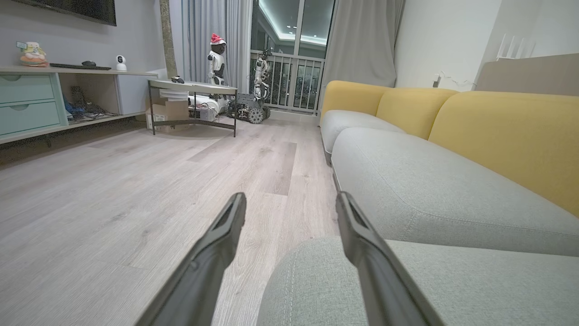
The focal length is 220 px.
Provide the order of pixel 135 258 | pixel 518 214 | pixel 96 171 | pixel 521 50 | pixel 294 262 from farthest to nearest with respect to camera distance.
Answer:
pixel 521 50 > pixel 96 171 > pixel 135 258 > pixel 518 214 > pixel 294 262

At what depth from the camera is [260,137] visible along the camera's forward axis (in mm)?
2422

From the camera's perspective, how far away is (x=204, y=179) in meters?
1.309

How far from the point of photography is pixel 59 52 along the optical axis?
63.15 inches

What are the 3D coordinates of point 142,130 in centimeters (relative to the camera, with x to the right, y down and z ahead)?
(-139.4, -31.6, 214.3)

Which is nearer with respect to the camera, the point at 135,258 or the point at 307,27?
the point at 135,258

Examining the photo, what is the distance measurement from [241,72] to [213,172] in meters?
2.577

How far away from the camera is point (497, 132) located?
3.157ft

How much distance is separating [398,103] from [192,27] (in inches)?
115.42

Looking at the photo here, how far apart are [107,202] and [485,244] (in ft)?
4.372

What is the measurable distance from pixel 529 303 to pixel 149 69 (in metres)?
3.208

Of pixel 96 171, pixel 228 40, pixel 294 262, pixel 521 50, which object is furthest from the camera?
pixel 228 40

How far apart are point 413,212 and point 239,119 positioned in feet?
9.755

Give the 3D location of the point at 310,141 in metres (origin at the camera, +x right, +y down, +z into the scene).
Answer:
(0.233, -0.240, 2.463)

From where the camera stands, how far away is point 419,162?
2.726ft

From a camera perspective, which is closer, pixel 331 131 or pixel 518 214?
pixel 518 214

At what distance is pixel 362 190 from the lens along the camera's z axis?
80.9cm

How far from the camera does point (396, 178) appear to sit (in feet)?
2.251

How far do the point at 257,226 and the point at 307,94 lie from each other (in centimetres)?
317.9

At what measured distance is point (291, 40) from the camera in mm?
3601

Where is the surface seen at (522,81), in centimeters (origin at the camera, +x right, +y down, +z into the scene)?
(127.2, -45.2, 119.1)

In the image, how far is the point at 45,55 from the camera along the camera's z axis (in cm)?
143.1
